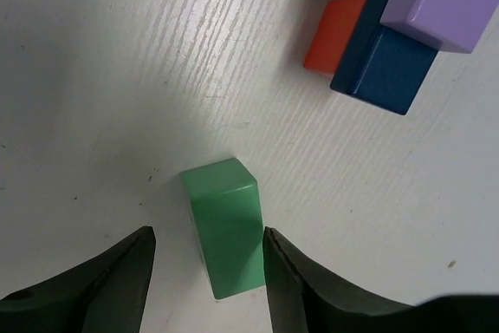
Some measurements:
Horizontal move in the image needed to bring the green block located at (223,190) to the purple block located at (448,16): right.
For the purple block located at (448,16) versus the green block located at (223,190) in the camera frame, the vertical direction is up.
